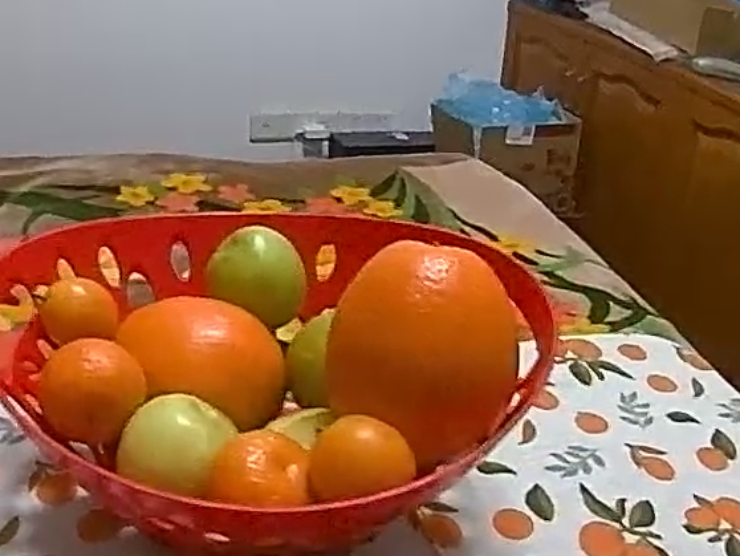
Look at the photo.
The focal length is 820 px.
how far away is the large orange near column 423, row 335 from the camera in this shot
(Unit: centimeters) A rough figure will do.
29 cm.
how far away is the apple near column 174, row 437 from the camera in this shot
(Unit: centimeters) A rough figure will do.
32 cm.
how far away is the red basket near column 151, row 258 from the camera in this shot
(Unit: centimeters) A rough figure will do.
43 cm.
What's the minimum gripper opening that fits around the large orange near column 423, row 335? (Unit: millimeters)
75 mm.
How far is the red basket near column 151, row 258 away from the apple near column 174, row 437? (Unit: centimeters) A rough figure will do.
15 cm.
